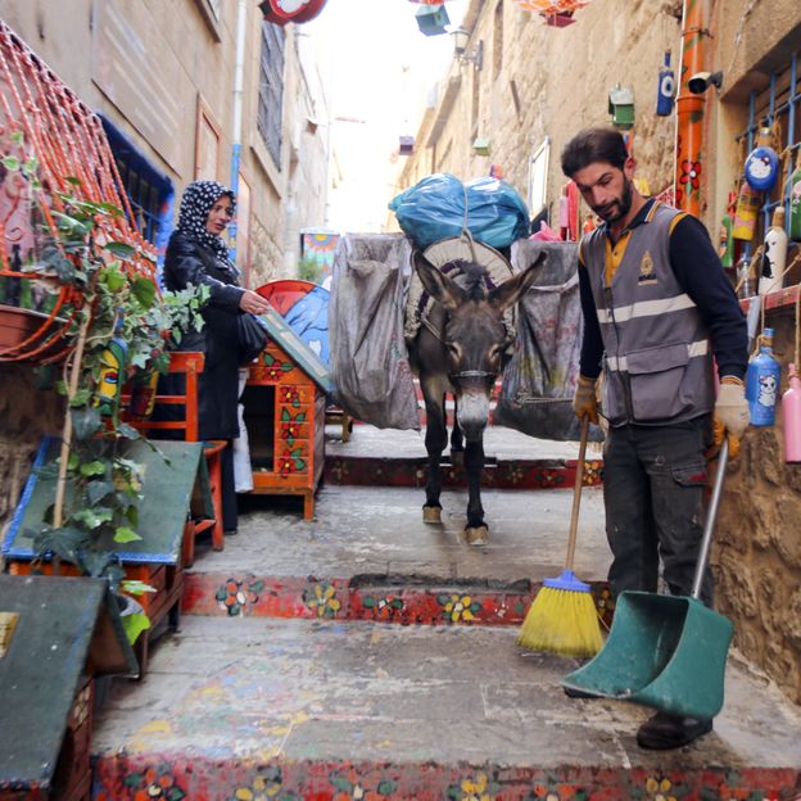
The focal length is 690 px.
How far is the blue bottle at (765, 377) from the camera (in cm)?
235.7
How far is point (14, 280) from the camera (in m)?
2.21
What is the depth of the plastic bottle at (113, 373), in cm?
245.1
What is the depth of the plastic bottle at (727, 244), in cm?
310.9
